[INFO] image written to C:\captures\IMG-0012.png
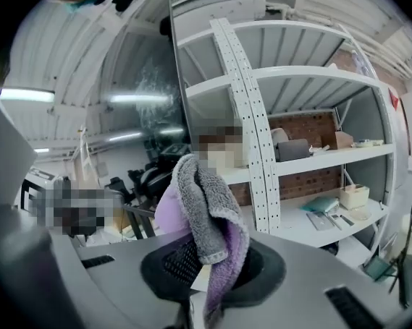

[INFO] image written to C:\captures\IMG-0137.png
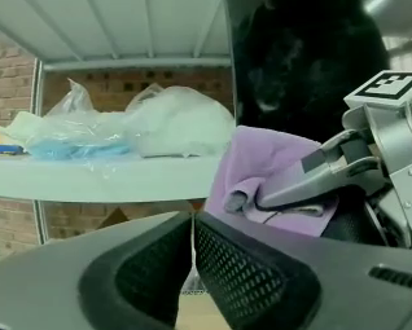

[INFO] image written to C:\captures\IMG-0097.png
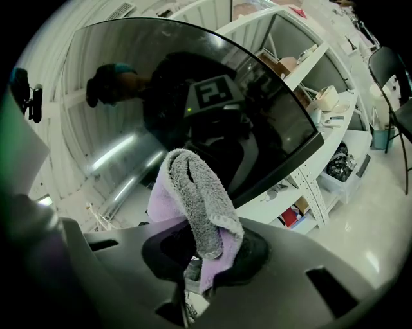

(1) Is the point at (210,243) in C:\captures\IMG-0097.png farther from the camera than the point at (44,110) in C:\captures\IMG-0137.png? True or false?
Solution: False
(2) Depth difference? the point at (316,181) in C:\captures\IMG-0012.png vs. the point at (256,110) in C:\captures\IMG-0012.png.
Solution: ~414 millimetres
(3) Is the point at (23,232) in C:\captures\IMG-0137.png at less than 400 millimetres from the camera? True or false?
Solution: False
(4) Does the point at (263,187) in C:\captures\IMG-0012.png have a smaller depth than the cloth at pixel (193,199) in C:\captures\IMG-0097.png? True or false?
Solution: False
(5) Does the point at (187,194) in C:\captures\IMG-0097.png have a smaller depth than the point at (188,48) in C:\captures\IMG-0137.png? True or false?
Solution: True
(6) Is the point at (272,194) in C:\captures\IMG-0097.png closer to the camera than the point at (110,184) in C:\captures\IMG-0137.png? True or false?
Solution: False
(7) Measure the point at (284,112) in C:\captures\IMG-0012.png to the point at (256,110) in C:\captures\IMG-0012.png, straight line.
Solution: ~773 millimetres
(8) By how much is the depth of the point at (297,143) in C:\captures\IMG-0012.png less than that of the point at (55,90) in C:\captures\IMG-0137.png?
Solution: 381 millimetres
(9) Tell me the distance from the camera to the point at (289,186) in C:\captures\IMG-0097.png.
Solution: ~476 millimetres
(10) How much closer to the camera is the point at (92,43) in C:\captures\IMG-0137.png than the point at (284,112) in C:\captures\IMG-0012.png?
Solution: 271 millimetres
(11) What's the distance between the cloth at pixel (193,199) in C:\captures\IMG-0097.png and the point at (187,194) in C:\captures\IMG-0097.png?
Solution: ~6 millimetres
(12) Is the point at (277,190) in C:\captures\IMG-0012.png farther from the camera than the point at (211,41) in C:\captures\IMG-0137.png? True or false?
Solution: False
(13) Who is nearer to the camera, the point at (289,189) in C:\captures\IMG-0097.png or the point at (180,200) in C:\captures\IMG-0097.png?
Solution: The point at (180,200) in C:\captures\IMG-0097.png
